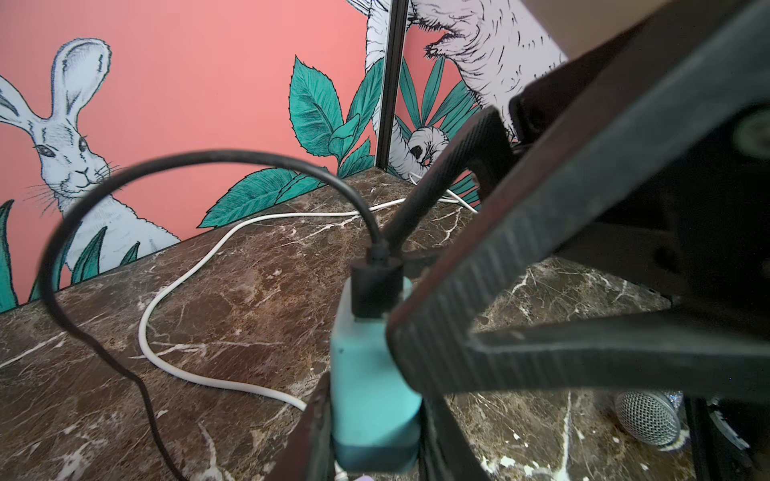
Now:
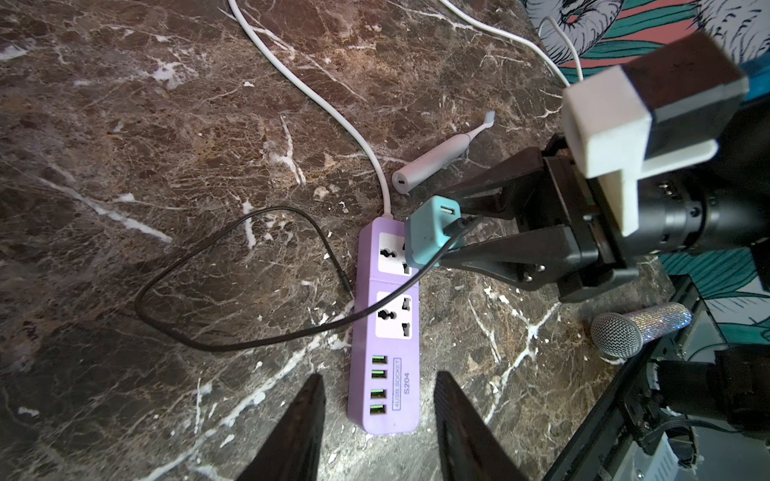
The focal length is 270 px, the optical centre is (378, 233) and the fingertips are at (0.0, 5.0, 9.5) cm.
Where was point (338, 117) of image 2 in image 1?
[249, 388]
